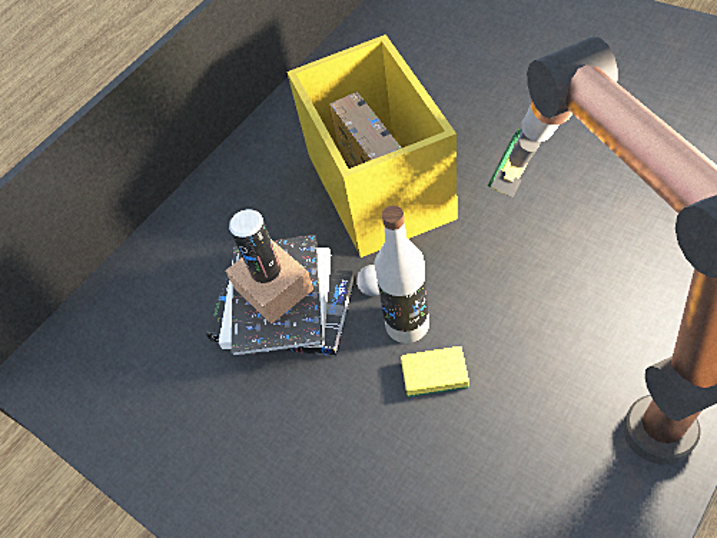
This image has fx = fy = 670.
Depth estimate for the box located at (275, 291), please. 110.8 cm.
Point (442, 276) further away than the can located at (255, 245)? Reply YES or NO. YES.
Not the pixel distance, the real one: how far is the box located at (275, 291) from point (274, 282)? 1.8 cm.
